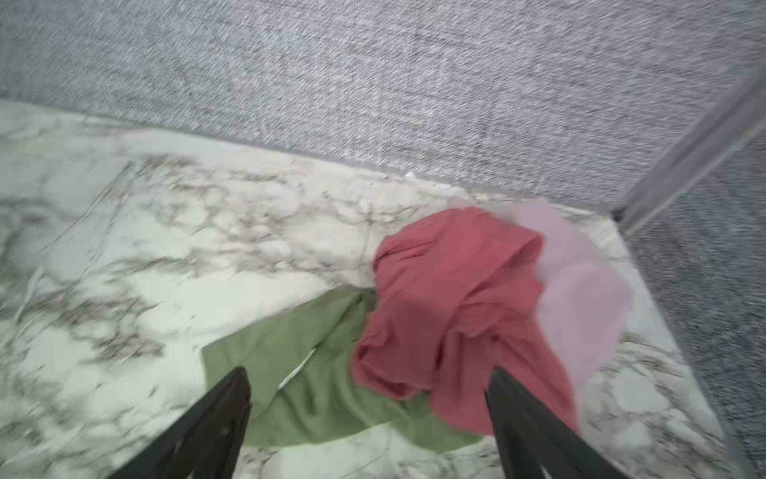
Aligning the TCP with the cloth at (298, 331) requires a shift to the left.
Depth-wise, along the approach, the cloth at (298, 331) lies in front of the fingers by 12.7 cm.
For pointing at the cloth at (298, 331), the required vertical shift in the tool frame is down.
